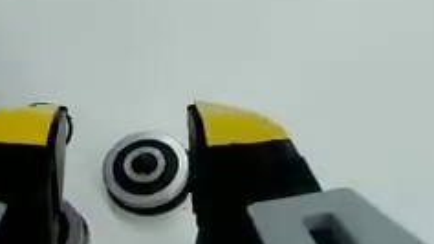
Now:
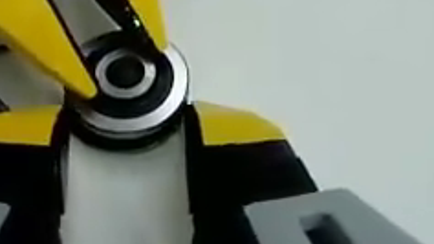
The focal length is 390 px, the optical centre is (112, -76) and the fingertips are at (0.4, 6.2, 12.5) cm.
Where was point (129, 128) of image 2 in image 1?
[148, 200]
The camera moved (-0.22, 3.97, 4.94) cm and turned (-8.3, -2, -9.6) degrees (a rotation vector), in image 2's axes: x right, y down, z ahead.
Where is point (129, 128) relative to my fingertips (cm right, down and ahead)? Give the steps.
In image 1: (148, 200)
Lens distortion: too large to triangulate
Depth by eye: about 10.7 cm
Right of the camera: about 0.5 cm
Down from the camera: about 6.2 cm
Offset = (right, down, depth) - fingertips = (0.5, 6.2, 10.7) - (0.4, 6.2, 12.5) = (0.1, 0.0, -1.8) cm
If I closed now, would that point be between the fingertips? yes
